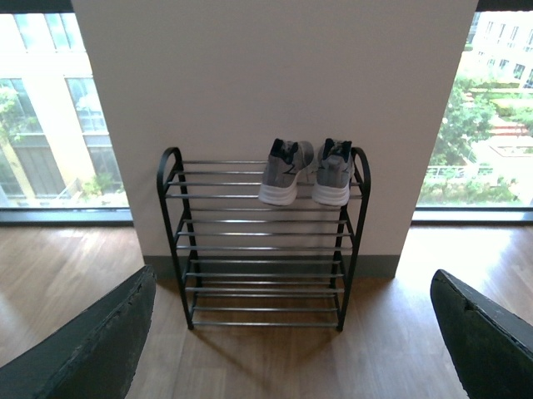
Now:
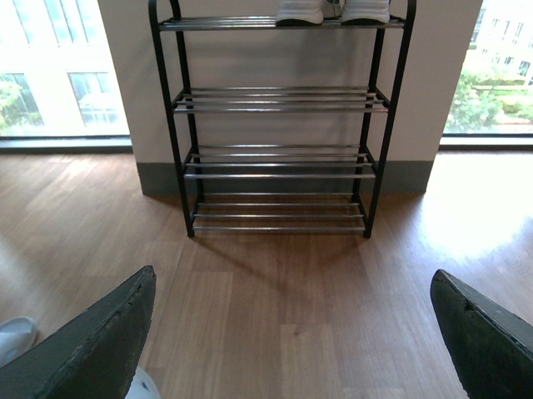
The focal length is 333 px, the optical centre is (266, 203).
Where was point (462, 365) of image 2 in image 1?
on the gripper
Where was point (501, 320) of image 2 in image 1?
on the gripper
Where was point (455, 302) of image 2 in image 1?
on the gripper
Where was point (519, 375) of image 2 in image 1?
on the gripper
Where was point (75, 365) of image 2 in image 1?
on the gripper
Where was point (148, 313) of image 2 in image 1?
on the gripper
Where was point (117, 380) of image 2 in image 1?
on the gripper
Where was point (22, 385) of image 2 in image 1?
on the gripper
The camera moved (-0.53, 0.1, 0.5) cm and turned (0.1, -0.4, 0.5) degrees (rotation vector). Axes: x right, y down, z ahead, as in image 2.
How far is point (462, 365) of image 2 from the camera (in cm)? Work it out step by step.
Match in image 1: it moves with the camera, so can't triangulate
Depth ≈ 8.5 cm
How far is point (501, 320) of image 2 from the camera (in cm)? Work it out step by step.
Match in image 1: it moves with the camera, so can't triangulate
Depth ≈ 7.5 cm
